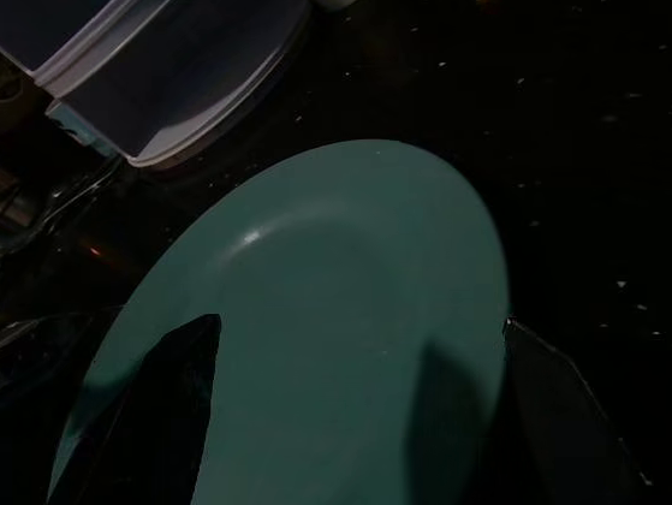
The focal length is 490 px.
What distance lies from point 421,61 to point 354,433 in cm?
21.8

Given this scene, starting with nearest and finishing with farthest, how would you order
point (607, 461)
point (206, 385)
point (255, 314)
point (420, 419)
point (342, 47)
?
point (607, 461) → point (206, 385) → point (420, 419) → point (255, 314) → point (342, 47)

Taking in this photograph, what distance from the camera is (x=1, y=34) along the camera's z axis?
1.190 feet

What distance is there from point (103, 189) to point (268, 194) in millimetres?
343

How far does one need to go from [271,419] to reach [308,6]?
1.186ft

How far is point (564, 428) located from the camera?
0.267ft

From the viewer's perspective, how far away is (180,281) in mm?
263

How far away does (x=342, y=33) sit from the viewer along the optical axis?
37.5cm

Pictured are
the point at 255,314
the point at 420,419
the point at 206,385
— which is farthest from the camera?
the point at 255,314

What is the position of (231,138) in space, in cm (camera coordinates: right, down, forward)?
(-8.4, -9.2, 38.0)

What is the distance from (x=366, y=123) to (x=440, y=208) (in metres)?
0.121

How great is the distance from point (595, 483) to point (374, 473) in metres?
0.072

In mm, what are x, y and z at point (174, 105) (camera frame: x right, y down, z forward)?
(-158, -145, 463)

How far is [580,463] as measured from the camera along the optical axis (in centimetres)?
7.6

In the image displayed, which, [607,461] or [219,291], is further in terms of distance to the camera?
[219,291]

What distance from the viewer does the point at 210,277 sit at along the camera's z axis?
0.260 metres

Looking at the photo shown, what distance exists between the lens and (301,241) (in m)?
0.231

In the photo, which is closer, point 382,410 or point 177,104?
point 382,410

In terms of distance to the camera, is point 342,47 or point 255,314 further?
point 342,47

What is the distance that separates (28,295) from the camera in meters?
0.459

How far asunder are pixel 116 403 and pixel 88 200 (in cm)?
52.3

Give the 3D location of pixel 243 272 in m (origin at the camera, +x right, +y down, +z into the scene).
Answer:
(-0.048, 0.010, 0.248)

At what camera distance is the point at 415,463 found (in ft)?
0.419
